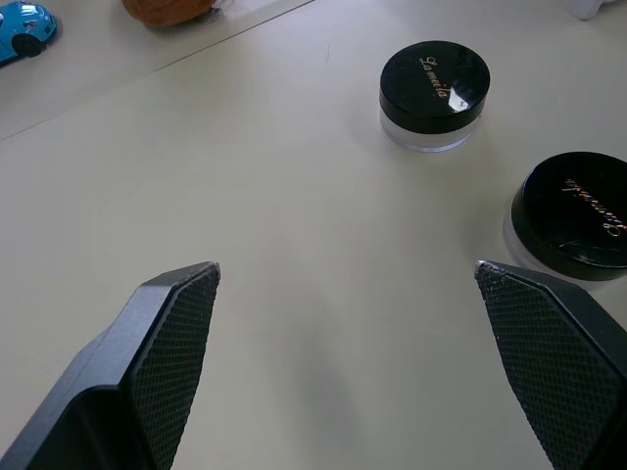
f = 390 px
2cm of clearance, enough for the round compact at (436, 80)? No.
